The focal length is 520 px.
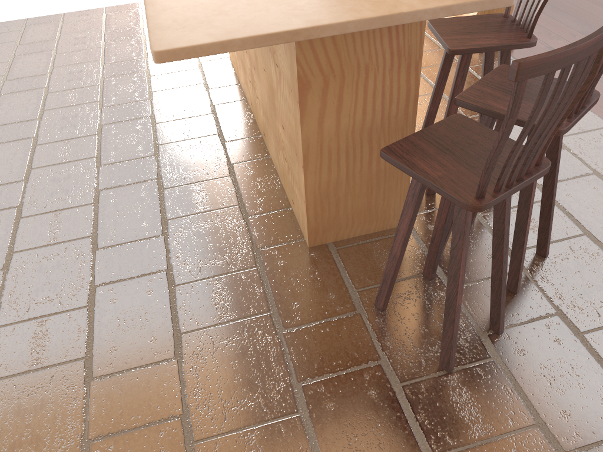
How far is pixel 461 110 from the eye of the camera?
3.64m

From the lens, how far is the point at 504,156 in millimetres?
1717

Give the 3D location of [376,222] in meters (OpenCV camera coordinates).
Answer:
(0.39, -0.02, 2.70)

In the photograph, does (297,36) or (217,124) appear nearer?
(297,36)

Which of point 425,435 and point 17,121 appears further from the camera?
point 17,121

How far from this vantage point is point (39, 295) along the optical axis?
2538mm

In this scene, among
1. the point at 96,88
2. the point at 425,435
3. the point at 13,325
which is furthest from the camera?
the point at 96,88

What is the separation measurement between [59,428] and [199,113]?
7.94 feet

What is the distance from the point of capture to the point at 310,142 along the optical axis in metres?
2.28

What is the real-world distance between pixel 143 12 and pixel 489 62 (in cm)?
411

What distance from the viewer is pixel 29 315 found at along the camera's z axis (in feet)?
8.03

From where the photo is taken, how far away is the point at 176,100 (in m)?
3.99

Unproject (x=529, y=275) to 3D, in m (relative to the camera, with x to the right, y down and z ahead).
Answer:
(1.07, 0.23, 2.46)

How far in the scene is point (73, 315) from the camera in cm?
243

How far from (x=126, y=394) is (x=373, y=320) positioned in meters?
1.07

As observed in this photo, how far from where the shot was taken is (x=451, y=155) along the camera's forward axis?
5.71ft

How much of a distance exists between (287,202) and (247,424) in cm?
134

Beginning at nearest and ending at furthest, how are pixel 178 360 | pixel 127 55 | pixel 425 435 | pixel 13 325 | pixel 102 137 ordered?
pixel 425 435 < pixel 178 360 < pixel 13 325 < pixel 102 137 < pixel 127 55

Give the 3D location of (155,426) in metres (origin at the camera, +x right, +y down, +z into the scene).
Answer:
(-0.56, 0.76, 1.99)

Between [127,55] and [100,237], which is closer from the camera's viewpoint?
[100,237]

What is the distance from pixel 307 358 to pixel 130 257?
1.12 meters

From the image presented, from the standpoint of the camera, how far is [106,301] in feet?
8.15

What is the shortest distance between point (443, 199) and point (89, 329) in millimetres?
1655
